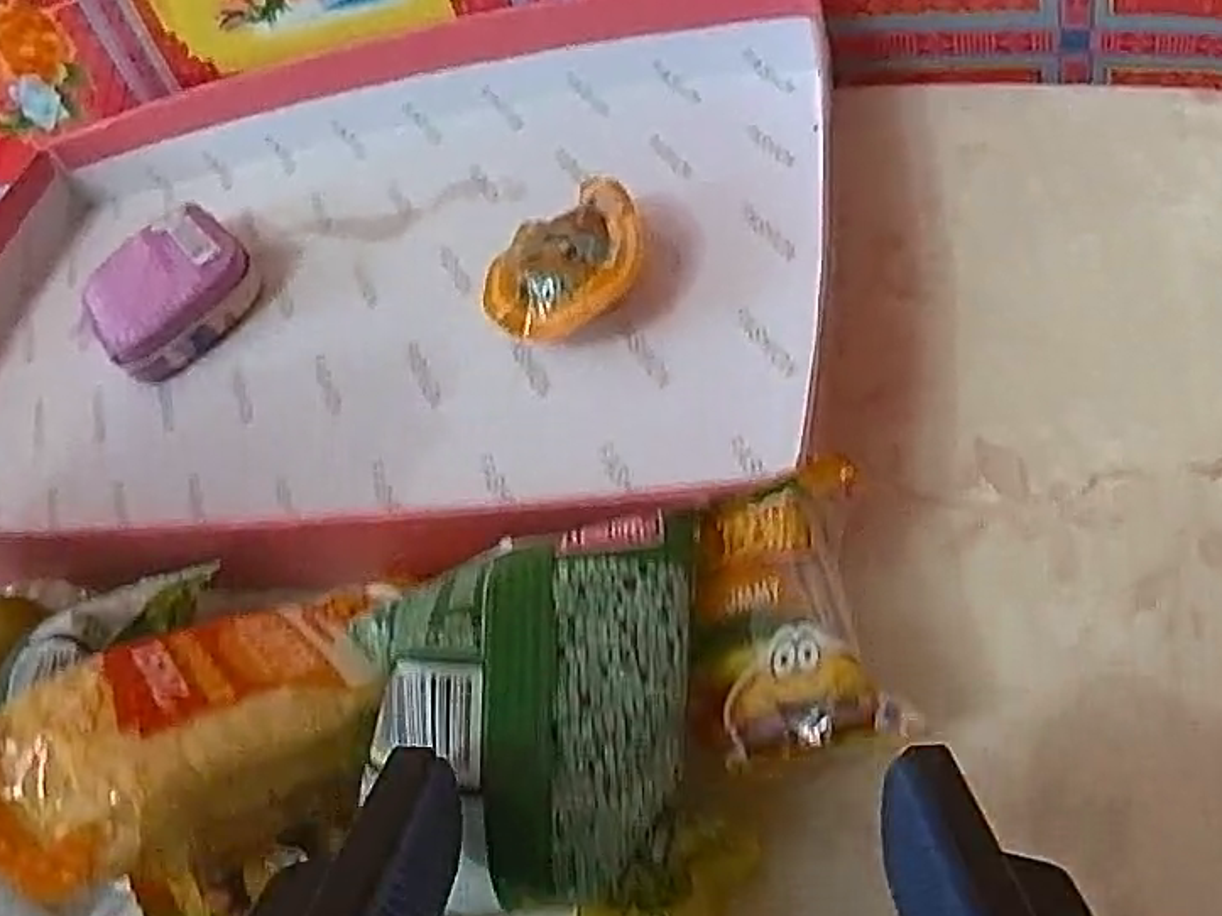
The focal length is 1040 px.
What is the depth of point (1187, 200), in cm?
21.5
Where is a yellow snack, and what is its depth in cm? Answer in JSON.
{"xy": [200, 737], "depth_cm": 13.2}
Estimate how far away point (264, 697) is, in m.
0.141
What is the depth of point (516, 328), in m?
0.219
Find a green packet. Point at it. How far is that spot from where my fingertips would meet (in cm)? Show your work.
Where the fingertips would meet: at (688, 787), depth ≈ 12.9 cm
Green packet: at (538, 661), depth ≈ 12.8 cm
Forward = object depth - fingertip depth = 12.8 - 12.9 = -0.1 cm
Right of the fingertips ≈ -1.9 cm
Down from the fingertips ≈ -1.6 cm
Distance = √(forward² + right² + down²) = √((-0.1)² + (-1.9)² + (-1.6)²) = 2.5 cm
